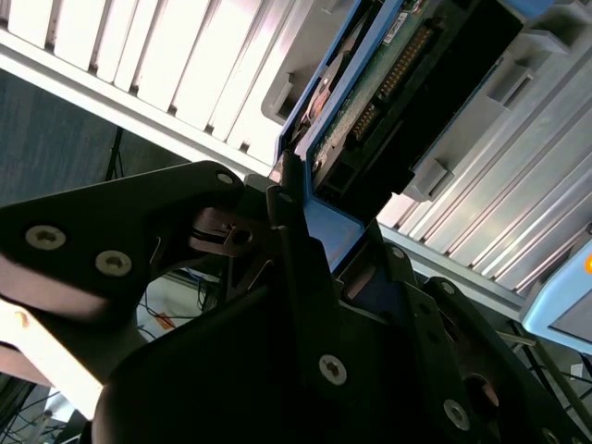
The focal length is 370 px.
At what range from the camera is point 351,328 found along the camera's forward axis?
8.6 centimetres

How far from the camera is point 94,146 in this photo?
126.1cm

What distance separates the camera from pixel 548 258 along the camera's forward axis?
0.45 m

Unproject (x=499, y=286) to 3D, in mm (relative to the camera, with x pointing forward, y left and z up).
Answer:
(478, -268, -87)

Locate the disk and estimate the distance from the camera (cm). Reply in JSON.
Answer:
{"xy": [388, 83], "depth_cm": 11.5}

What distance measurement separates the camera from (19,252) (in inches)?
2.48

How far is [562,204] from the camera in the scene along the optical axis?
0.41 meters

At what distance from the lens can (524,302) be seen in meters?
0.46

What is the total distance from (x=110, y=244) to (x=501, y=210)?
441 mm

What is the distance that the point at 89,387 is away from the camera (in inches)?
2.43

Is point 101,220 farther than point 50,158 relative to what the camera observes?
No

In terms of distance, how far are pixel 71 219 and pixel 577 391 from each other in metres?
2.29

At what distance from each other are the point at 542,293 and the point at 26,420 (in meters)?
2.41

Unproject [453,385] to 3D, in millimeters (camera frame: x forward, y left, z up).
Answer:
(77, -34, -35)

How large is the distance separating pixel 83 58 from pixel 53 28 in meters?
0.03

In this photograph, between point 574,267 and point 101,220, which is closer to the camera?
point 101,220

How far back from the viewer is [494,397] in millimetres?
94

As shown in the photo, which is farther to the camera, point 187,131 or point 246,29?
point 187,131
